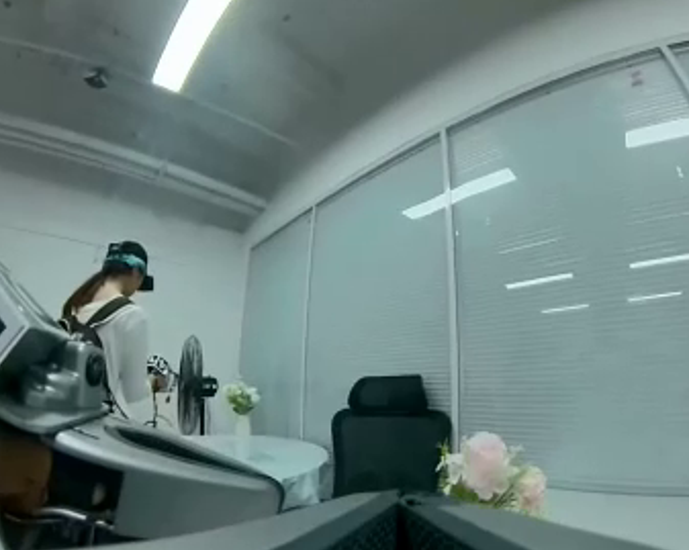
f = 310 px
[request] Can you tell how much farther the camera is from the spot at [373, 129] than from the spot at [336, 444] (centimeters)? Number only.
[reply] 83.1
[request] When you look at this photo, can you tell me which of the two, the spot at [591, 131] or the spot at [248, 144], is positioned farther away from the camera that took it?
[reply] spot at [248, 144]
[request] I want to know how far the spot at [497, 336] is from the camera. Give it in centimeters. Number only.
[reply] 104.1
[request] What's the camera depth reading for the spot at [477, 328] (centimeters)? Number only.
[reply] 111.5
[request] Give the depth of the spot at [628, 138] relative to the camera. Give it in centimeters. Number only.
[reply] 83.1
